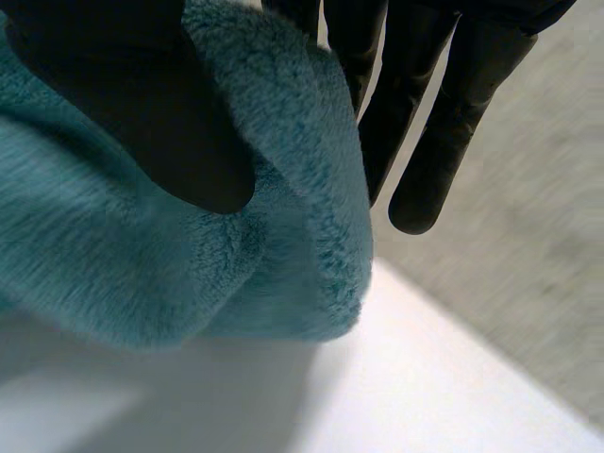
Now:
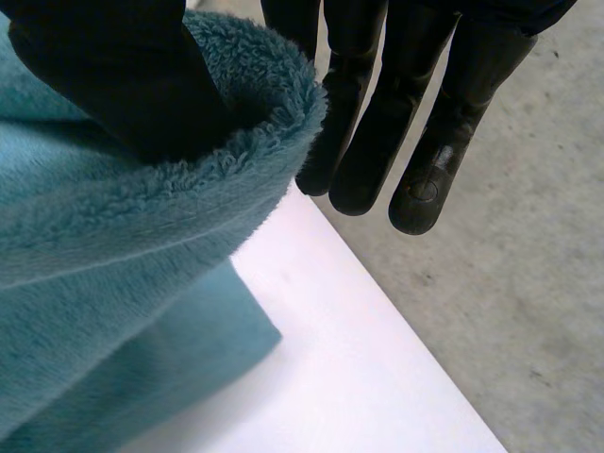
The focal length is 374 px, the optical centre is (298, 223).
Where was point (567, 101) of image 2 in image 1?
out of view
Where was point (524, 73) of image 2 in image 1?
out of view
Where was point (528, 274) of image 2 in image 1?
[513, 176]
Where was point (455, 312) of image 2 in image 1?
[444, 244]
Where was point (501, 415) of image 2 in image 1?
[524, 347]
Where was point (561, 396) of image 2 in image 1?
[584, 305]
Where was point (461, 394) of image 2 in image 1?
[473, 335]
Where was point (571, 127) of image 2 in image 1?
out of view
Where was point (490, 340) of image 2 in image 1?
[490, 264]
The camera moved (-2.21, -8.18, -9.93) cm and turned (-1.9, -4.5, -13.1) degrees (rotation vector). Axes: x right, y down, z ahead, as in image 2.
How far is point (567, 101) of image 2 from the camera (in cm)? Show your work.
In image 1: out of view, so can't triangulate
Depth by eye ≈ 51.5 cm
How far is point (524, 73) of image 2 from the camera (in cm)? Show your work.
In image 1: out of view, so can't triangulate
Depth by eye ≈ 54.1 cm
